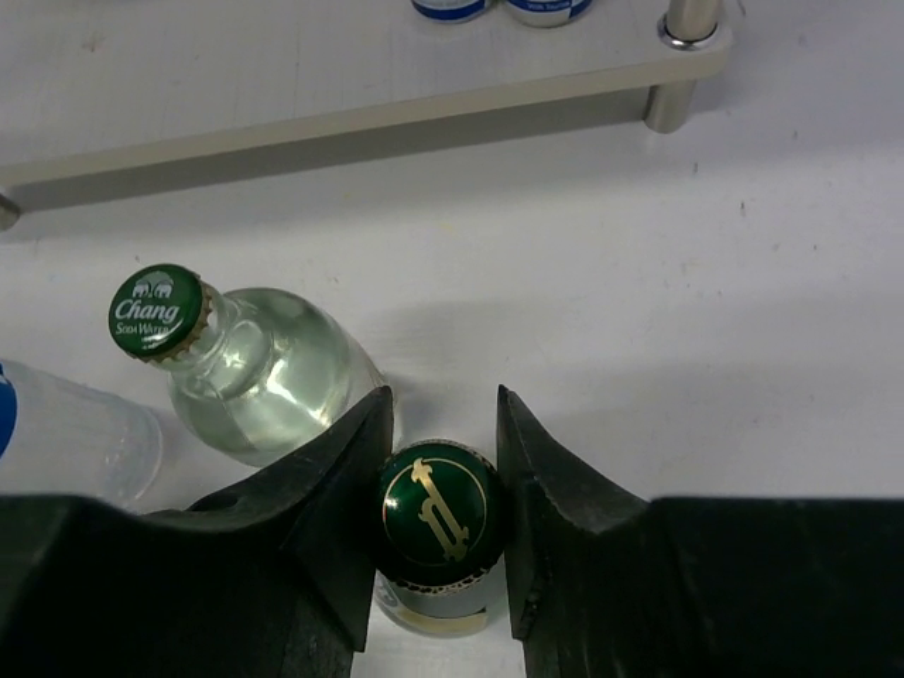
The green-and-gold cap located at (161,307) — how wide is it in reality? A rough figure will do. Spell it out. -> three centimetres
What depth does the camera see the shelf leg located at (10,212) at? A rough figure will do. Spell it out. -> thirty-nine centimetres
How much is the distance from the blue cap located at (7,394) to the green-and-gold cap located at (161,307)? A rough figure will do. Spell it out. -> fourteen centimetres
